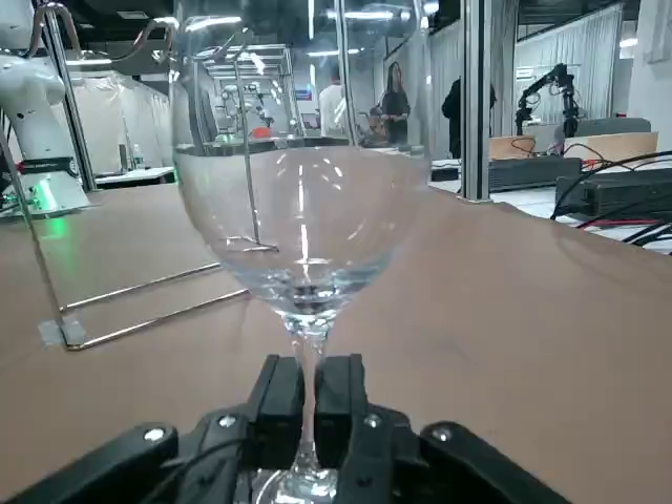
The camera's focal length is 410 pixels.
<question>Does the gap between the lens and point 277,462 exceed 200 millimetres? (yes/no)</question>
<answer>no</answer>
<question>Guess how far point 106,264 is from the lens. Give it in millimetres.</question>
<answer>579 millimetres</answer>
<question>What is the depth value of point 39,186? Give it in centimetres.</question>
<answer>102.4 centimetres</answer>
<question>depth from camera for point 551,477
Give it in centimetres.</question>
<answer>17.7 centimetres</answer>
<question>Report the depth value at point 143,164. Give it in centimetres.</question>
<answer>333.8 centimetres</answer>
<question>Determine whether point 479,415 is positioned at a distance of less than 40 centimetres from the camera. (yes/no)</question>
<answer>yes</answer>
